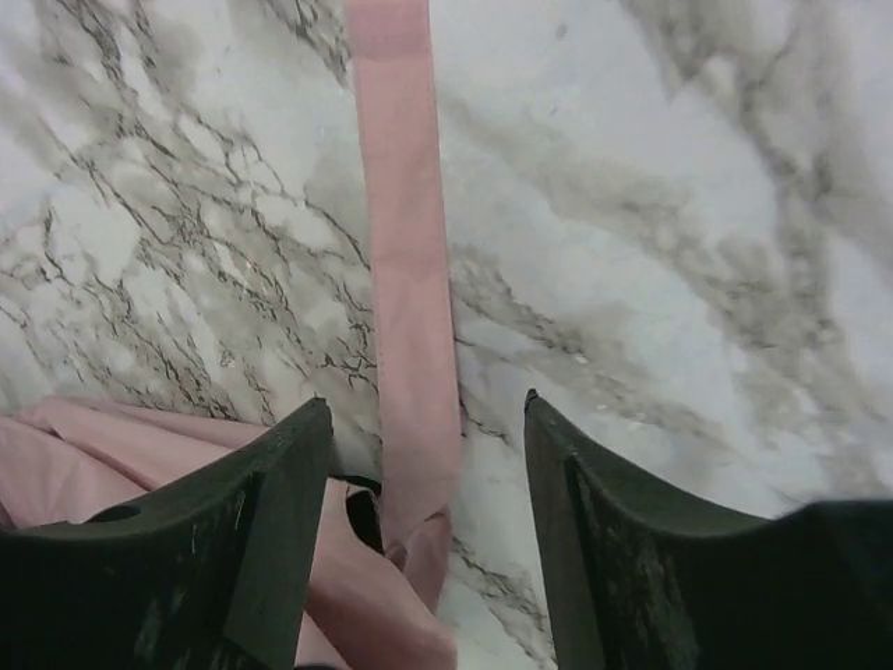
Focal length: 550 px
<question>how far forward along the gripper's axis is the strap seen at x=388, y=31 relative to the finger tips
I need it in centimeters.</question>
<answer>Approximately 13.6 cm.</answer>
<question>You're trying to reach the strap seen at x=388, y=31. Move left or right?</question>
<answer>Left.</answer>
